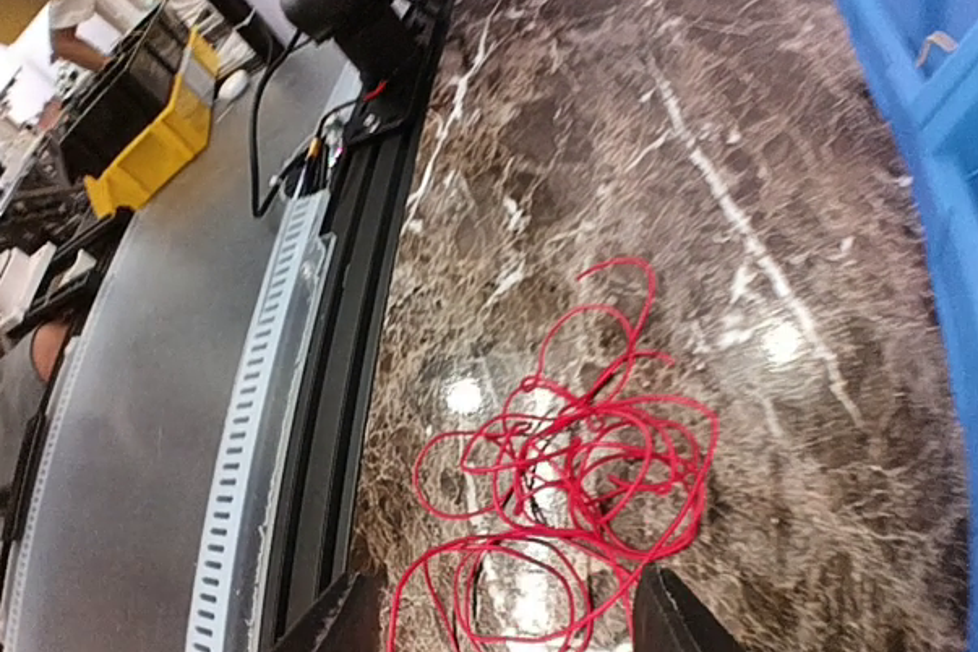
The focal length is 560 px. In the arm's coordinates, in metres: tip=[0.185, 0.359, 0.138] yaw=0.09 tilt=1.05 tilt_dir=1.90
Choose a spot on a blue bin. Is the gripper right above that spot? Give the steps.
Blue bin: at (960, 112)
Where the gripper would land: (634, 610)
Error right in the image ≈ 0.166 m
Error up in the image ≈ 0.137 m
Image right, in the arm's axes = (cos(yaw), sin(yaw)) = (cos(0.09), sin(0.09)) = (0.996, 0.090)
Image up, in the arm's axes = (-sin(yaw), cos(yaw)) = (-0.090, 0.996)
Move = error right * image right + error up * image up = 0.166 * (0.996, 0.090) + 0.137 * (-0.090, 0.996) = (0.153, 0.151) m
New position = tip + move = (0.185, 0.359) + (0.153, 0.151) = (0.338, 0.510) m
Distance to move = sqrt(0.153^2 + 0.151^2) = 0.215 m
Lined up (within 0.02 m)? 0.215 >= 0.02, so no
